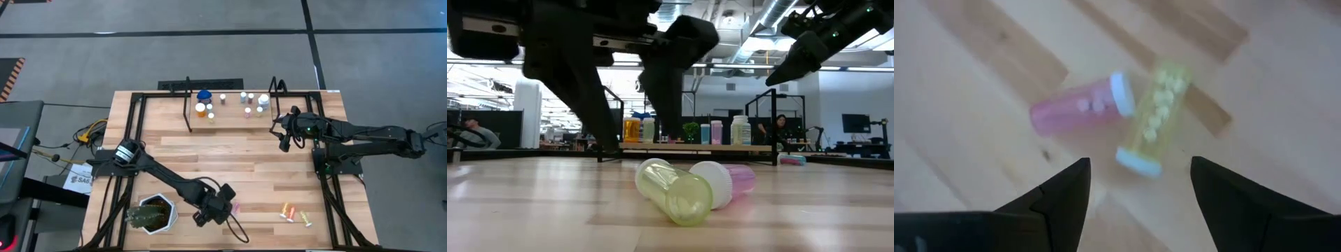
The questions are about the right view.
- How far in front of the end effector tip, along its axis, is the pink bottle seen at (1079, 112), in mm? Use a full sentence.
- Depth-wise, along the approach, the pink bottle seen at (1079, 112) lies in front of the fingers by 50 mm.
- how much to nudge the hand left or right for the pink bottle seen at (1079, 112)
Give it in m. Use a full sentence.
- The sideways correction needed to align the end effector with the pink bottle seen at (1079, 112) is 0.037 m left.
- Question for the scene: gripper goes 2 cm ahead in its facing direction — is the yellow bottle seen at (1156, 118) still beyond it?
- yes
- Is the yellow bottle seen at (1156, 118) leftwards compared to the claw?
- no
